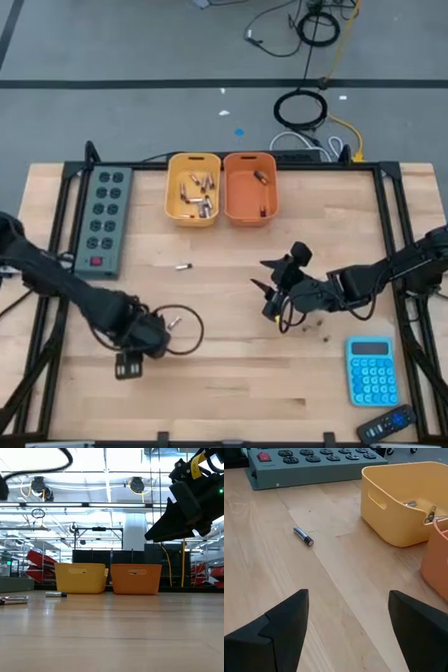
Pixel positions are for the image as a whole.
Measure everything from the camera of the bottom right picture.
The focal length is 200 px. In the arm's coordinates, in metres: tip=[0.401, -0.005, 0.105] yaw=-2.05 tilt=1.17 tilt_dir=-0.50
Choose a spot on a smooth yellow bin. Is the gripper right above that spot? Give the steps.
Smooth yellow bin: pixel (422, 501)
Where the gripper would land: (337, 667)
Error right in the picture ≈ 0.189 m
Error up in the picture ≈ 0.327 m
Picture right, in the arm's axes = (cos(yaw), sin(yaw)) = (cos(-2.05), sin(-2.05)) = (-0.461, -0.887)
Picture up, in the arm's axes = (-sin(yaw), cos(yaw)) = (0.887, -0.461)
Move = error right · picture right + error up · picture up = 0.189 · (-0.461, -0.887) + 0.327 · (0.887, -0.461) = (0.203, -0.318) m
Goal = tip + move = (0.401, -0.005) + (0.203, -0.318) = (0.604, -0.323) m
Distance to move = √(0.203² + (-0.318)²) = 0.377 m
Lined up (within 0.02 m)? 0.377 ≥ 0.02, so no
